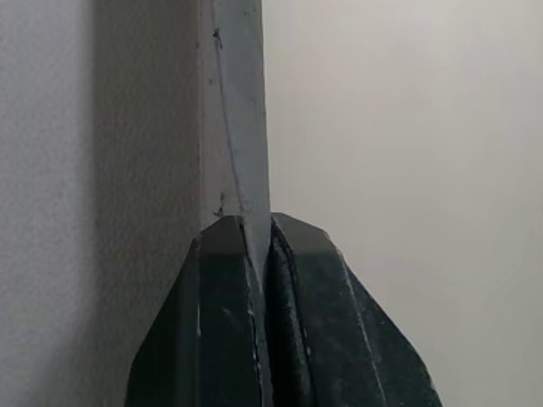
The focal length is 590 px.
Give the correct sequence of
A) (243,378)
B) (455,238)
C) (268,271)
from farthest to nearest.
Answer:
(455,238), (268,271), (243,378)

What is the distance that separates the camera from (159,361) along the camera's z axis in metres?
0.064

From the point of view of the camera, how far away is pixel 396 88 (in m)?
0.131

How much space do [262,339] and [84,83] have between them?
0.214 feet

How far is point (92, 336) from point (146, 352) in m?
0.040

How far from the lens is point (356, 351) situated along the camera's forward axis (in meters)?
0.067

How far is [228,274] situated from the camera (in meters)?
0.075

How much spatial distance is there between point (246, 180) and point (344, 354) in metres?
0.032

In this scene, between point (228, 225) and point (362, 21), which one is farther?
point (362, 21)

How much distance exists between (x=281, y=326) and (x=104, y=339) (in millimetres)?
43

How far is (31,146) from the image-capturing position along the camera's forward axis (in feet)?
0.341

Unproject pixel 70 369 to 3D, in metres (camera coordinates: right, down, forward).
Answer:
(-0.034, 0.029, 0.098)

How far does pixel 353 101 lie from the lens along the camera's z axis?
0.415ft

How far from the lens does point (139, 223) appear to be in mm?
107

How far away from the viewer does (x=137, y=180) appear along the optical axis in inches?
4.29

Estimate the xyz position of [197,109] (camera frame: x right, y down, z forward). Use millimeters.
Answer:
(-15, -19, 115)

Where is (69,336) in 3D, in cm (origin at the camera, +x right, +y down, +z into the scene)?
(-3.5, 2.3, 9.9)

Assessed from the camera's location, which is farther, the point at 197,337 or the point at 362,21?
the point at 362,21

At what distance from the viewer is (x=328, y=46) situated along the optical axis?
0.127 metres

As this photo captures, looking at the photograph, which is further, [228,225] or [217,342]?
[228,225]

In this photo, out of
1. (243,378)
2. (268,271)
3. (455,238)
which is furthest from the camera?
(455,238)
